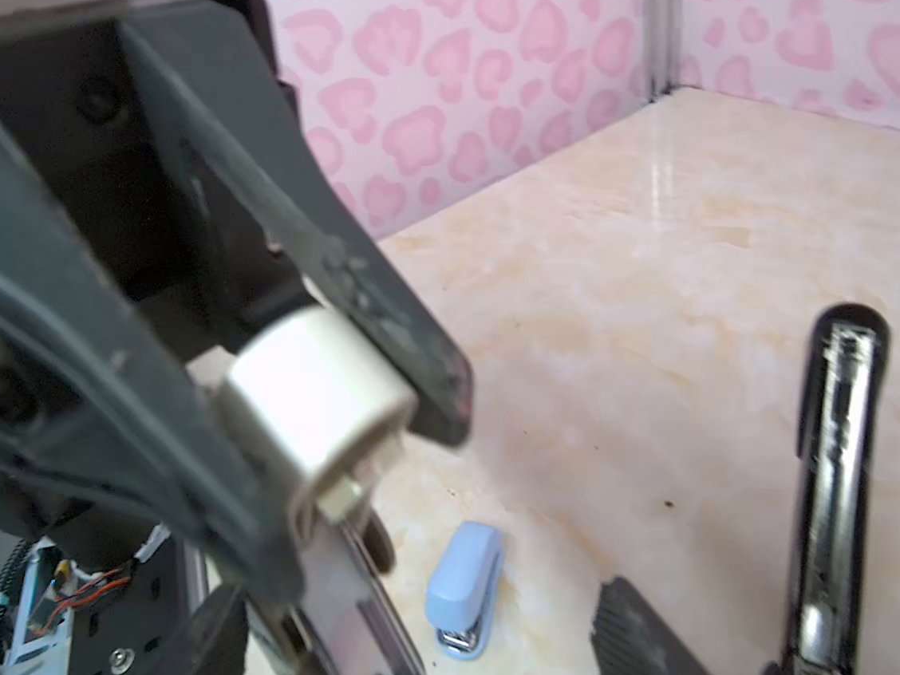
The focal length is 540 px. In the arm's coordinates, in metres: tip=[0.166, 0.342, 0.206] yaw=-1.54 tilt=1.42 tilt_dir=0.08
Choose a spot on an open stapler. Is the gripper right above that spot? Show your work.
Open stapler: at (837, 487)
Where the gripper would land: (411, 609)
Offset right in the image: about 0.145 m
Offset up in the image: about 0.091 m
Image right, in the arm's axes = (cos(yaw), sin(yaw)) = (cos(-1.54), sin(-1.54)) = (0.031, -1.000)
Image up, in the arm's axes = (-sin(yaw), cos(yaw)) = (1.000, 0.031)
Move = offset right * image right + offset up * image up = 0.145 * (0.031, -1.000) + 0.091 * (1.000, 0.031) = (0.095, -0.142) m
Goal = tip + move = (0.166, 0.342) + (0.095, -0.142) = (0.261, 0.200) m
Distance to move = sqrt(0.095^2 + (-0.142)^2) = 0.171 m
Lined up (within 0.02 m)? 0.171 >= 0.02, so no
